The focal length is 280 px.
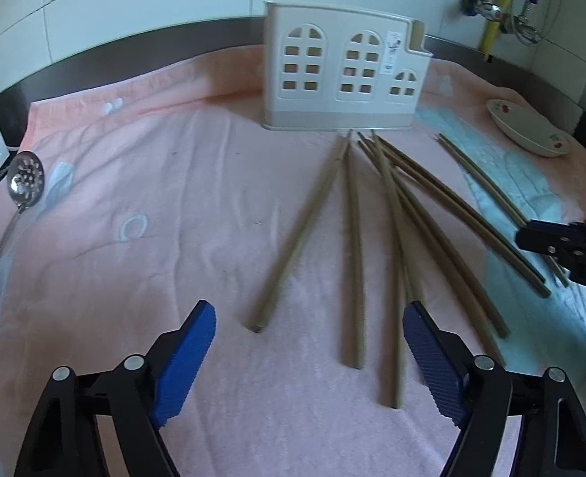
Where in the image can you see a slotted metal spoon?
[18, 195]

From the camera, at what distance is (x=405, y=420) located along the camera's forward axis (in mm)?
120

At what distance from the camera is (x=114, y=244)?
186 millimetres

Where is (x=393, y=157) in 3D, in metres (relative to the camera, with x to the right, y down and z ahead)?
(0.103, -0.083, 0.268)

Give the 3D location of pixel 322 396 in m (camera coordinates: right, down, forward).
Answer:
(0.014, 0.083, 0.131)

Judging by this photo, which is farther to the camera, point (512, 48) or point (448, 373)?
point (512, 48)

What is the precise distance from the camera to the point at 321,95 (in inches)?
10.69

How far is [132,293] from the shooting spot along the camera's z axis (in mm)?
162

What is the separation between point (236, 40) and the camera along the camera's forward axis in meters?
0.313

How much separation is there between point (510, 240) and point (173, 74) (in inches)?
17.42

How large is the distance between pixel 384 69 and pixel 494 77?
0.385 m

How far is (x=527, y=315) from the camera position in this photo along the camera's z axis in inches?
6.18

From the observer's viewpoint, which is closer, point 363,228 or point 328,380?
point 328,380

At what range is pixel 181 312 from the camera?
6.19 inches

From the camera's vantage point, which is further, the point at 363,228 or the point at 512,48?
the point at 512,48

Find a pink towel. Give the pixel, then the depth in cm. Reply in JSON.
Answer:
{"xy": [146, 172], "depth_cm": 24.1}

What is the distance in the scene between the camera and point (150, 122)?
11.93 inches

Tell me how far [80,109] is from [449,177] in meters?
0.502

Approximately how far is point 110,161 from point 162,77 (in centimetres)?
15.2
